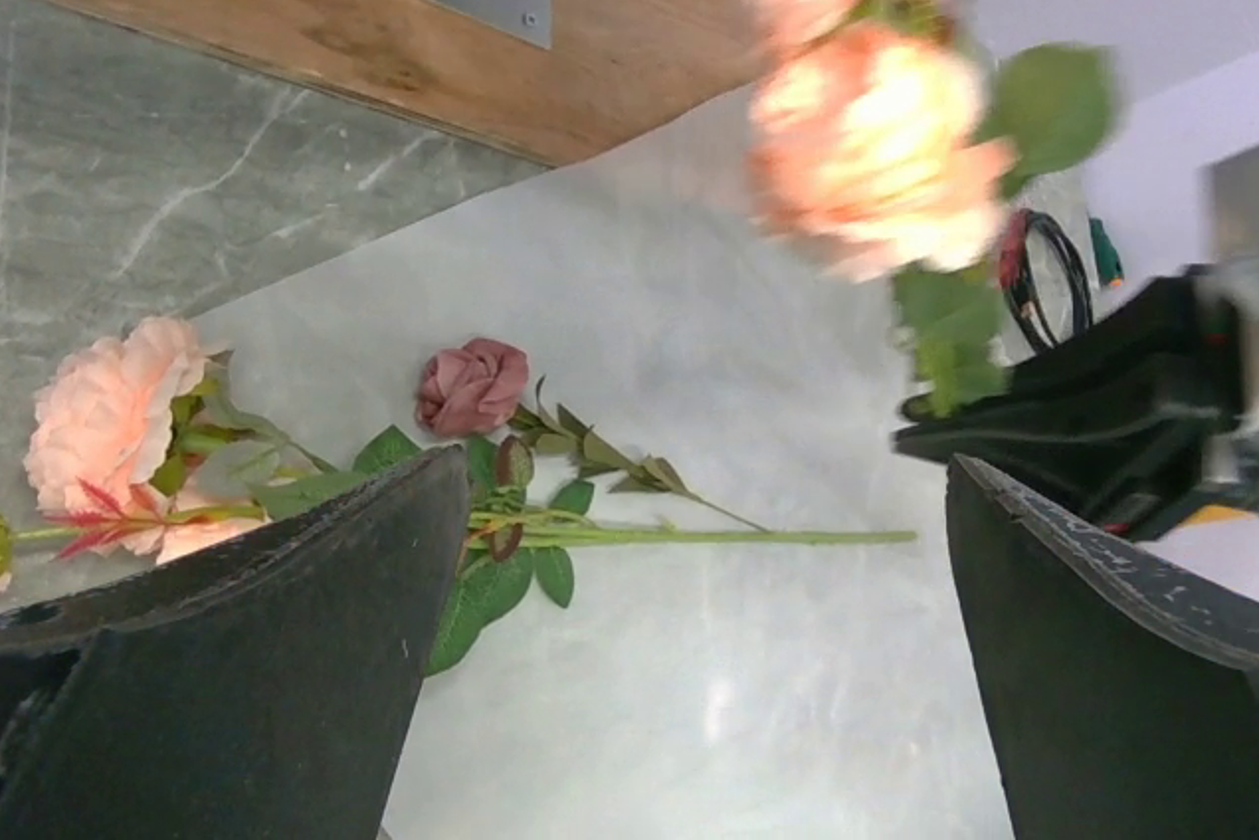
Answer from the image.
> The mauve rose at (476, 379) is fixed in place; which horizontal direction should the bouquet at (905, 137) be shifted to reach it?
left
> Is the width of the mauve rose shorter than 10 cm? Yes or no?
yes
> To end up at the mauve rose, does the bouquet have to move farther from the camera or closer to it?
farther
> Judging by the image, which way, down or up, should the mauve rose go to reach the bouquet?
up
